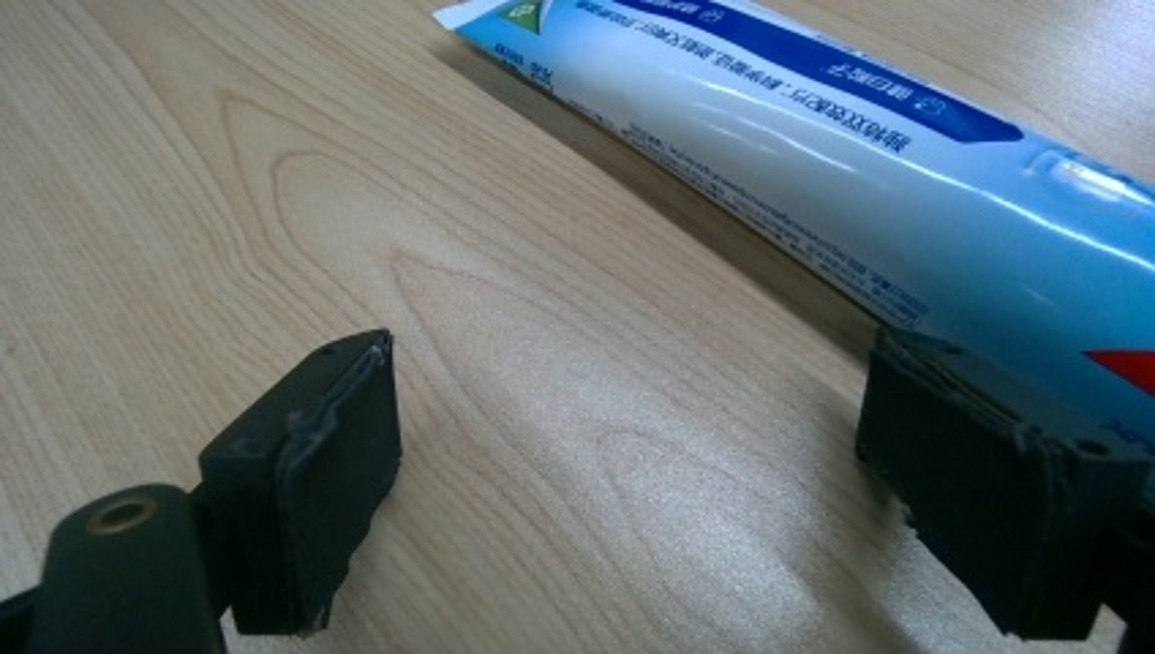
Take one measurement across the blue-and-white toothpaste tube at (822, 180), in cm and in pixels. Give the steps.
True span ≈ 3.7 cm
Edge pixels: (787, 250), (882, 62)
Span in the image = sqrt((882 - 787)^2 + (250 - 62)^2) = 211 px
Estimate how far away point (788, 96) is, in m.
0.106
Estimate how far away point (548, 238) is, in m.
0.125
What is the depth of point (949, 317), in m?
0.093
